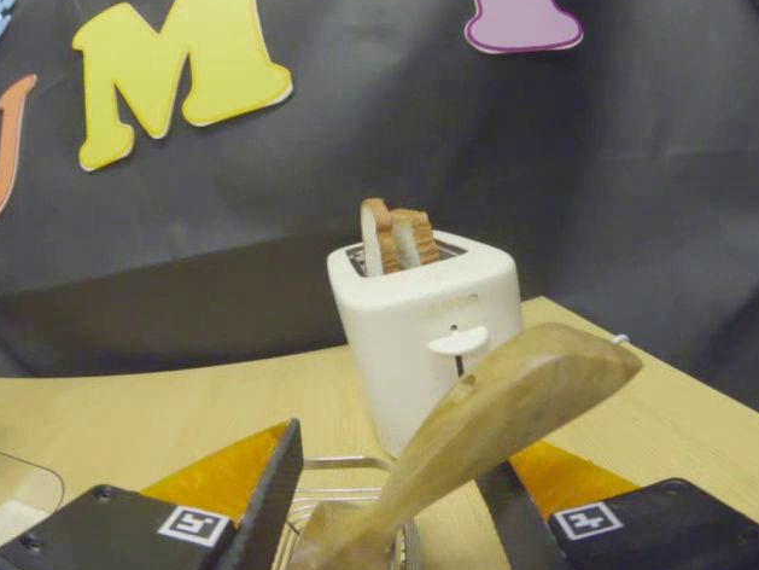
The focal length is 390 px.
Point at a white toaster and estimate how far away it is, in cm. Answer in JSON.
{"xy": [427, 329], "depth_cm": 23.9}
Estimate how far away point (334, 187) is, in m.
0.44
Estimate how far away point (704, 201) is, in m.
0.42
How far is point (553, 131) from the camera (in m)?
0.43
